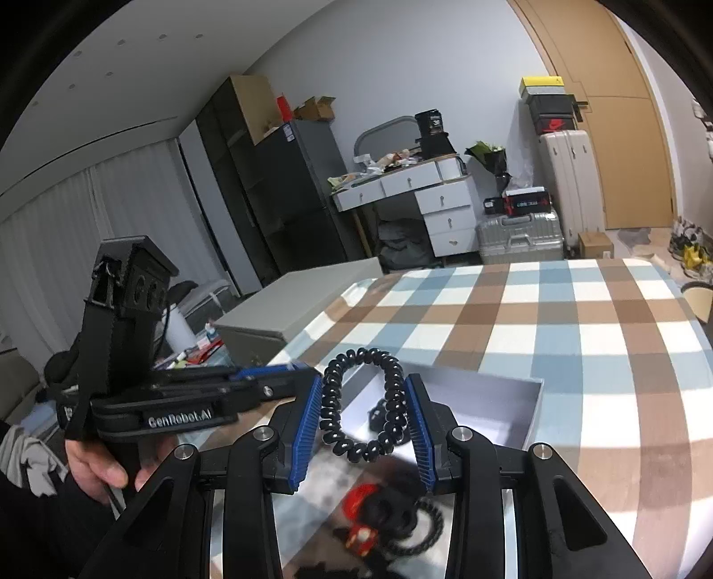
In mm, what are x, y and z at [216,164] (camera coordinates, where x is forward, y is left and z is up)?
(2295, 1563, 1534)

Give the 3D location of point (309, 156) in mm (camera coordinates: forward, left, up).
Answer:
(1807, 410, 1148)

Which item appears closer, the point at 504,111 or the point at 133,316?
the point at 133,316

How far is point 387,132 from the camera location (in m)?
1.794

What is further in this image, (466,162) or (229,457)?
(466,162)

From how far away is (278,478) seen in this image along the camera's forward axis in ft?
0.208

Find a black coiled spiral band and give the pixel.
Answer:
(332, 401)

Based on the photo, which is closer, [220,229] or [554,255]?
[554,255]

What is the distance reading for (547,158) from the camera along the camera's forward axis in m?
1.127

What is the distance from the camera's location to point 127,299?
98 millimetres

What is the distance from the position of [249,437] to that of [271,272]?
2.866 m

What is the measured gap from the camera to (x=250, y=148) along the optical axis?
79.78 inches

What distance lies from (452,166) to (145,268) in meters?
1.704

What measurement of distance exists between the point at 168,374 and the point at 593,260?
64.9 centimetres

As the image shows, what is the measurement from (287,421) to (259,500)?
34 mm

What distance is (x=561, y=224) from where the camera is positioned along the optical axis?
121.6cm

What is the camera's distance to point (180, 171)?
2.498 meters

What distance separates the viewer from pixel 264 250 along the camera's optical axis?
2.629m
